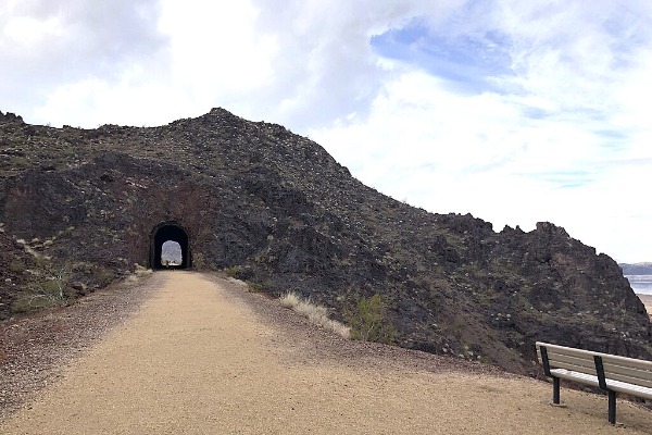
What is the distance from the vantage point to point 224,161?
44156mm

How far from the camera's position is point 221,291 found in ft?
65.9

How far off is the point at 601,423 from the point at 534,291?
34375 mm

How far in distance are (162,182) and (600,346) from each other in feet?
109

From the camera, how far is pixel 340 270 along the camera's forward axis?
34.2 metres

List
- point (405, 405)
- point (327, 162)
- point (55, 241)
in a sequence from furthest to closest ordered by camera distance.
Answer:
point (327, 162) > point (55, 241) > point (405, 405)

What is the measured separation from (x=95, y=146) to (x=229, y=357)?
126ft

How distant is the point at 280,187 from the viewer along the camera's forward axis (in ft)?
132

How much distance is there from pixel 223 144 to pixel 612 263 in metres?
35.7

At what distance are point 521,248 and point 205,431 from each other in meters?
41.7

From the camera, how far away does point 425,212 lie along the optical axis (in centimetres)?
5159

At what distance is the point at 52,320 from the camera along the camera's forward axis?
42.6ft

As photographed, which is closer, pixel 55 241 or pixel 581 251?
pixel 55 241

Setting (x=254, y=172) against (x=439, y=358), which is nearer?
(x=439, y=358)

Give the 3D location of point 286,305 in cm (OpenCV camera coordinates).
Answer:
(-140, 309, 1750)

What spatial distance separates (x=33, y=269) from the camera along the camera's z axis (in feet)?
79.6

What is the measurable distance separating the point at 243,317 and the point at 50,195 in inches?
961

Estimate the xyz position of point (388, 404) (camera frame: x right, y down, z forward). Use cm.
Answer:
(88, 263, 699)

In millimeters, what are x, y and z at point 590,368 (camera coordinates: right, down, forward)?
(3675, 2090, 6879)

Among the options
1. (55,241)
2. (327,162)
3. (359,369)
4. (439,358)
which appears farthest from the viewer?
(327,162)

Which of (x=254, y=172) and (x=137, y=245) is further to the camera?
(x=254, y=172)

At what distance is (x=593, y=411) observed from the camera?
7.00m

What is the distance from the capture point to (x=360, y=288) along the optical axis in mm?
33219
